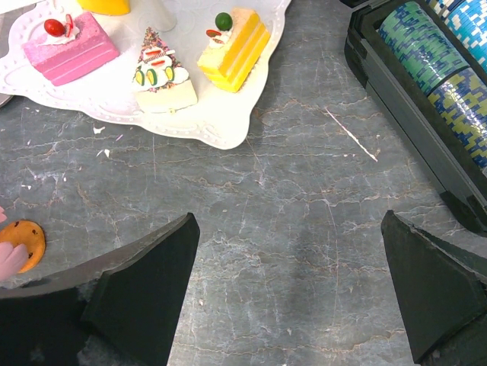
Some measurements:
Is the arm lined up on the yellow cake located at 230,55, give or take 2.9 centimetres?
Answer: no
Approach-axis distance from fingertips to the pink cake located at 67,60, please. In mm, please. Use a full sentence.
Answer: To be level with the pink cake located at 67,60, the gripper must still advance 187 millimetres.
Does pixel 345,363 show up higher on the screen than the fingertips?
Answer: No.
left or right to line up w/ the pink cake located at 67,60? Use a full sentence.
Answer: The pink cake located at 67,60 lies to the gripper's left.
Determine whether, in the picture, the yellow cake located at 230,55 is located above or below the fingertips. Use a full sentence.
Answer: In the picture, the yellow cake located at 230,55 is above the fingertips.
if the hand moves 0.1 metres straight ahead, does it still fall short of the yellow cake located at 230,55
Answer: yes
